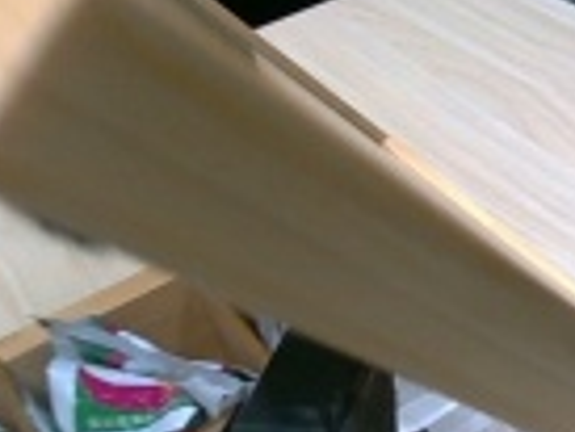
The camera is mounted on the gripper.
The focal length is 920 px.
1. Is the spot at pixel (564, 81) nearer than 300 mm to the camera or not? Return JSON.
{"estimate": false}
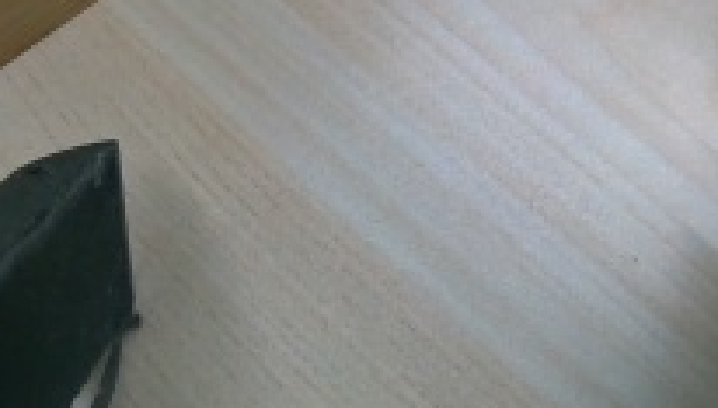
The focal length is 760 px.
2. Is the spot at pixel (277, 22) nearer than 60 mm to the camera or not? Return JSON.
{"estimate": false}
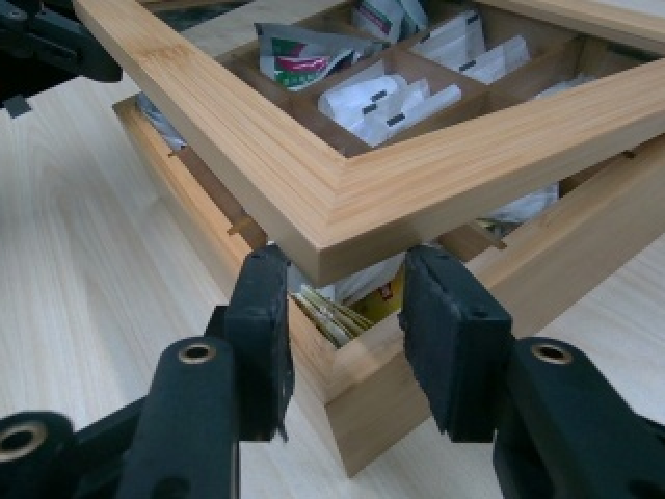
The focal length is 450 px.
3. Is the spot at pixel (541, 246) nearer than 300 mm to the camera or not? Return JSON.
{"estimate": true}
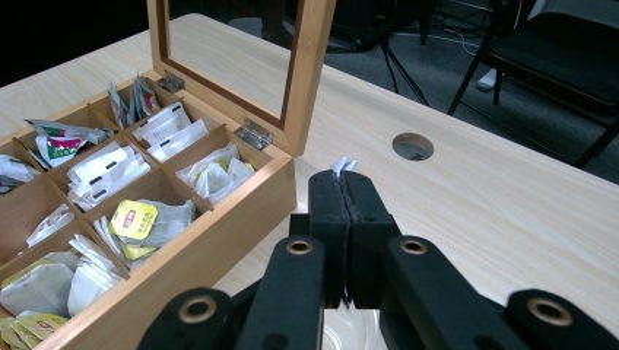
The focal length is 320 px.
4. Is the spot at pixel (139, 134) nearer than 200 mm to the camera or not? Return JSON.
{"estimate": false}
